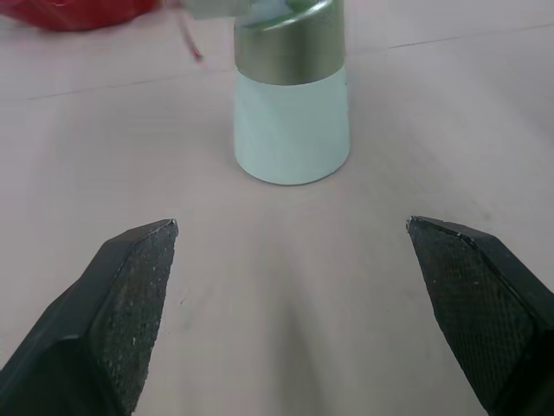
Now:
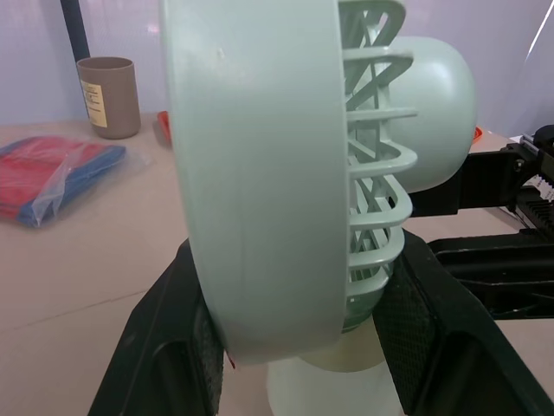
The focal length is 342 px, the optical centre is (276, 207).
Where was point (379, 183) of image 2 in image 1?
out of view
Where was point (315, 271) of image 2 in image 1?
out of view
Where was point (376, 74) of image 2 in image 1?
out of view
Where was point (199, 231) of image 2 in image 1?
out of view
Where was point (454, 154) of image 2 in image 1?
out of view
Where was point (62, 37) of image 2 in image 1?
out of view
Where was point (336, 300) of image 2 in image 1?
out of view
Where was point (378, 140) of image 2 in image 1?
out of view
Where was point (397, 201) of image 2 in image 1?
out of view
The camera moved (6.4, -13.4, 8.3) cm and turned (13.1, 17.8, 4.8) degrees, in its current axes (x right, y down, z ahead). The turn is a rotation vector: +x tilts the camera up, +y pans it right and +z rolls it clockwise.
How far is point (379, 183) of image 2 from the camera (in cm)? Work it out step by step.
In image 1: out of view, so can't triangulate
Depth by eye: about 7.3 cm
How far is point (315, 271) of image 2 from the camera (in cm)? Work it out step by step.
In image 1: out of view, so can't triangulate
Depth by eye: about 5.8 cm
